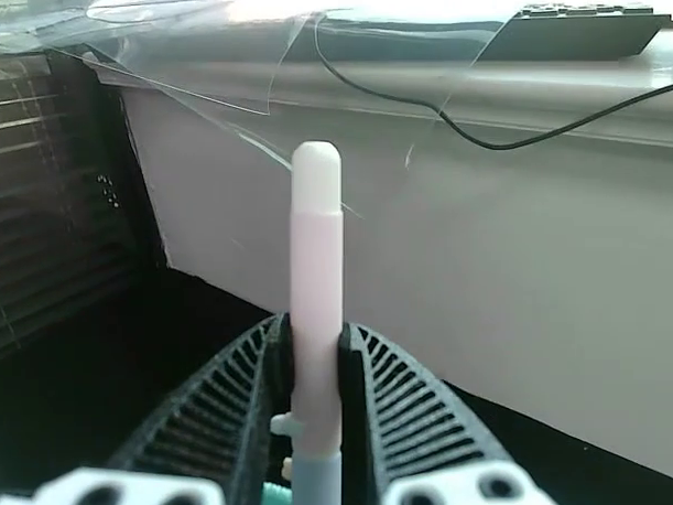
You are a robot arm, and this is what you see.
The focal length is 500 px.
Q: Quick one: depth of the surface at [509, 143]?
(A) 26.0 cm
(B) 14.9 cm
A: A
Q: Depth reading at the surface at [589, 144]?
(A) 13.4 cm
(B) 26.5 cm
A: B
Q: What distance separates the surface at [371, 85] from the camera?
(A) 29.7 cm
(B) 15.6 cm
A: A
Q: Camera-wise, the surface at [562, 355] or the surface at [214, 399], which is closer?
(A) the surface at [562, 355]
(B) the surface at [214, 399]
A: B
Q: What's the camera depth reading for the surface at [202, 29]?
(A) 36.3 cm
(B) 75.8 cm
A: A
